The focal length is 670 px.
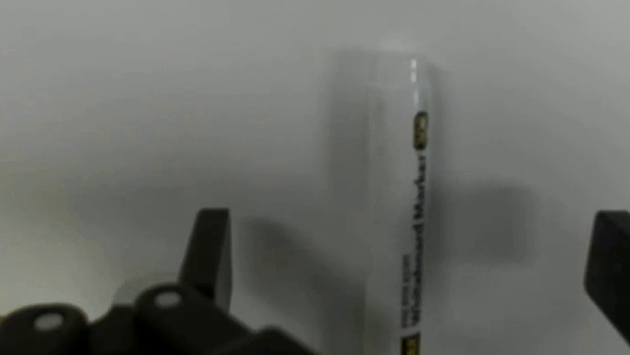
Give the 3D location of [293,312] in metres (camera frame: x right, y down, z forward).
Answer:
(-0.006, 0.036, 0.181)

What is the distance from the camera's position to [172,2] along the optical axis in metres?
0.157

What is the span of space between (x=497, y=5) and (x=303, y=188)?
65mm

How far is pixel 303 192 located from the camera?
17.2 centimetres

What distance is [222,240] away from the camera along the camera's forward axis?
140 mm

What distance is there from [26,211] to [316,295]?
0.078 m

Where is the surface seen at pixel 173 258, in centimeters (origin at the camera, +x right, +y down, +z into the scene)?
(-3.7, 2.1, 17.5)

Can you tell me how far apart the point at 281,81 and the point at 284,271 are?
0.164 feet

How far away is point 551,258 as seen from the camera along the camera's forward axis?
0.182m

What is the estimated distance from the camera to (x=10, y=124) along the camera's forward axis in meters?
0.162

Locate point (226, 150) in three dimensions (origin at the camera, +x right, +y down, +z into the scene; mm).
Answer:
(-22, -7, 168)

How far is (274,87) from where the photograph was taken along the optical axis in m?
0.164

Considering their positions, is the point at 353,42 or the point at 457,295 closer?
the point at 353,42

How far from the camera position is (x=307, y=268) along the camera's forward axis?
0.583 ft

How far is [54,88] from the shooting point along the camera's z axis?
16.0 cm

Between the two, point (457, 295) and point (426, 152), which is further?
point (457, 295)

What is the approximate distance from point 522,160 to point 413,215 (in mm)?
34

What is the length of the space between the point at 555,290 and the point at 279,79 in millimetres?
94

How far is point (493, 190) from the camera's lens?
6.91 inches

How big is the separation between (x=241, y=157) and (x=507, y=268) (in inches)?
3.02
